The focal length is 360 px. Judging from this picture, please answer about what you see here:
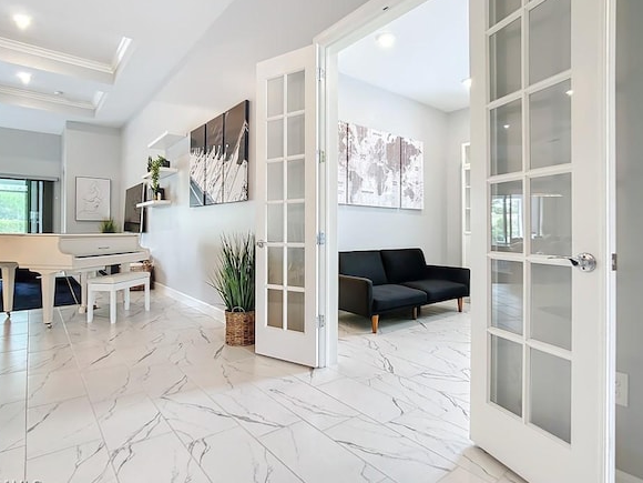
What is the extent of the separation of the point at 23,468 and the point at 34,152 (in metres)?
8.07

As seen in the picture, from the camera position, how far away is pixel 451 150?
225 inches

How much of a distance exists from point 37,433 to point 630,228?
2.67 metres

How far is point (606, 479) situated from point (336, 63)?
259cm

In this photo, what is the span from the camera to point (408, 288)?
4.10 meters

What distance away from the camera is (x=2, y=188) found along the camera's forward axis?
7.21 meters

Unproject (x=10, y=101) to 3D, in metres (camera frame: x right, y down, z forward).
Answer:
(-5.07, -2.28, 5.69)

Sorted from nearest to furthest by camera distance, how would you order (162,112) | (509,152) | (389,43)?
(509,152) → (389,43) → (162,112)

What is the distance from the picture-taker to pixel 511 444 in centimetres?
149

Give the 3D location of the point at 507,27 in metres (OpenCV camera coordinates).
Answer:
(0.79, -0.91, 1.54)

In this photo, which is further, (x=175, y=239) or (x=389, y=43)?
(x=175, y=239)

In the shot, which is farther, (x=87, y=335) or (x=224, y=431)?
(x=87, y=335)

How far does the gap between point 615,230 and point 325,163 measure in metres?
1.67

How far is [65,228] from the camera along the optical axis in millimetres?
6857

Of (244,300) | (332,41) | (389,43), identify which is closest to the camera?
(332,41)

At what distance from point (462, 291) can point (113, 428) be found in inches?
148

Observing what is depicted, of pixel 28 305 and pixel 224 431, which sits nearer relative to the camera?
pixel 224 431

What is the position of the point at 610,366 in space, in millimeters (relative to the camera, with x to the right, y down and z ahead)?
(912, 395, 1178)

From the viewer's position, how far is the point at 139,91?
214 inches

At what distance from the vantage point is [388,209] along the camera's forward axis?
16.3 ft

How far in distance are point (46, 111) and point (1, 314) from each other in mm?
3903

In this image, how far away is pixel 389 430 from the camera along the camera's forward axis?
179 cm

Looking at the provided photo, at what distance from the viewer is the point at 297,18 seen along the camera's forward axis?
273 cm
